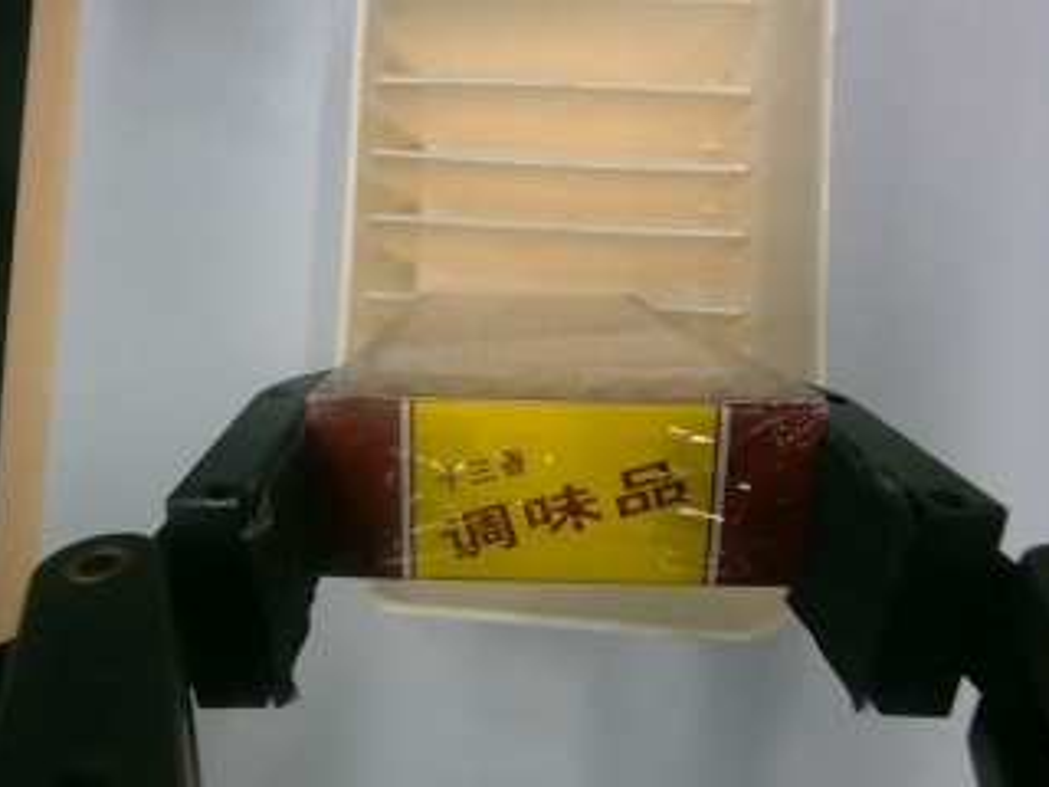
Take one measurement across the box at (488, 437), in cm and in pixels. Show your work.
True span: about 5.2 cm
Edges: (312, 435), (814, 442)
Apparent span = sqrt((814 - 312)^2 + (442 - 435)^2) = 502 px
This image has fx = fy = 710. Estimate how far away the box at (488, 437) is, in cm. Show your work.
Depth = focal length * true span / apparent span = 710 * 5.2 / 502 = 7.4 cm
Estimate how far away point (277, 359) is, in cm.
29.2
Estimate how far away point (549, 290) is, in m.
0.286
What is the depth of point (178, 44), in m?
0.298
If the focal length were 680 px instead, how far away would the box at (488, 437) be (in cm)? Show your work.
Depth = focal length * true span / apparent span = 680 * 5.2 / 502 = 7.0 cm
